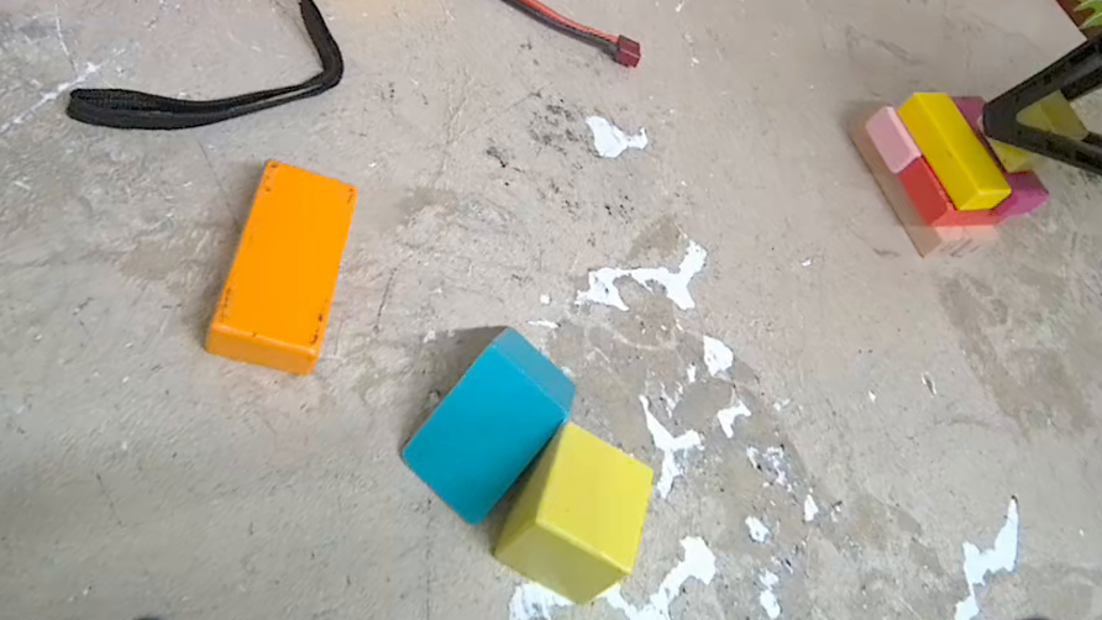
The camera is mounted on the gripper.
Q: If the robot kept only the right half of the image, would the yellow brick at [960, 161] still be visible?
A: yes
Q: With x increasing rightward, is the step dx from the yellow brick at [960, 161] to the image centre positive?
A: no
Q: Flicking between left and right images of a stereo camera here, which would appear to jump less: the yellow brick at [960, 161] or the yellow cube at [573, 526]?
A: the yellow brick
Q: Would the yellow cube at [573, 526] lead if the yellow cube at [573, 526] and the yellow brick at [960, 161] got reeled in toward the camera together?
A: yes
